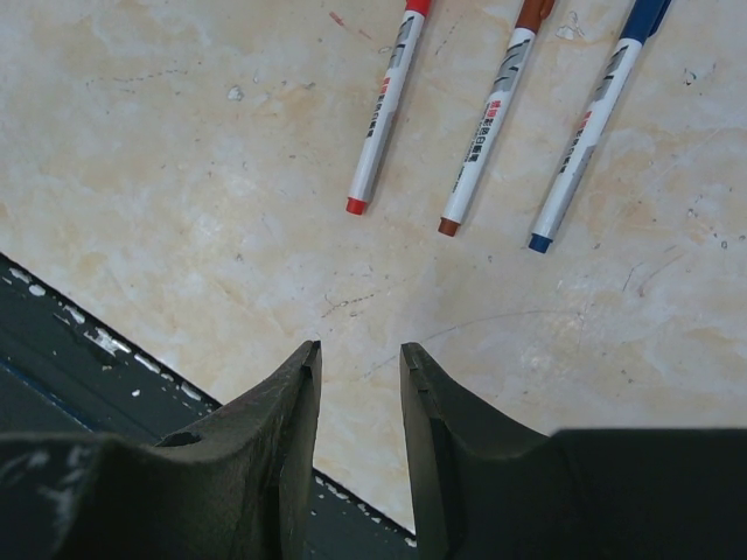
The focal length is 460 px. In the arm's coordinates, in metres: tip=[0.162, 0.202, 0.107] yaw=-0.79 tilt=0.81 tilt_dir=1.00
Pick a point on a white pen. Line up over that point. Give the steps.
White pen: pixel (379, 140)
Spot straight below the gripper: (405, 305)
Gap right in the image ≈ -0.012 m
Gap up in the image ≈ 0.084 m
Image right, in the arm's axes = (cos(yaw), sin(yaw)) = (cos(-0.79), sin(-0.79)) = (0.704, -0.710)
Image up, in the arm's axes = (-sin(yaw), cos(yaw)) = (0.710, 0.704)
Move = gap right * image right + gap up * image up = -0.012 * (0.704, -0.710) + 0.084 * (0.710, 0.704) = (0.051, 0.068) m
New position = tip + move = (0.162, 0.202) + (0.051, 0.068) = (0.213, 0.270) m
Distance to move = sqrt(0.051^2 + 0.068^2) = 0.085 m
Lined up already (within 0.02 m)? 0.085 >= 0.02, so no
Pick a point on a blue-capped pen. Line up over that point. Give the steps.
Blue-capped pen: pixel (639, 23)
Spot straight below the gripper: (405, 305)
Gap right in the image ≈ 0.103 m
Gap up in the image ≈ 0.129 m
Image right, in the arm's axes = (cos(yaw), sin(yaw)) = (cos(-0.79), sin(-0.79)) = (0.704, -0.710)
Image up, in the arm's axes = (-sin(yaw), cos(yaw)) = (0.710, 0.704)
Move = gap right * image right + gap up * image up = 0.103 * (0.704, -0.710) + 0.129 * (0.710, 0.704) = (0.164, 0.018) m
New position = tip + move = (0.162, 0.202) + (0.164, 0.018) = (0.326, 0.220) m
Distance to move = sqrt(0.164^2 + 0.018^2) = 0.165 m
Lined up already (within 0.02 m)? 0.165 >= 0.02, so no
